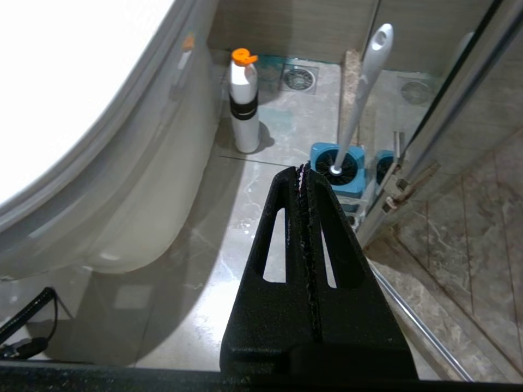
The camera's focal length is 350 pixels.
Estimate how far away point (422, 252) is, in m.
0.71
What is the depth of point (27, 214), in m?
0.32
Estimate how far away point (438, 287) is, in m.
0.68
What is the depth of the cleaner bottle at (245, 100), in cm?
68.8
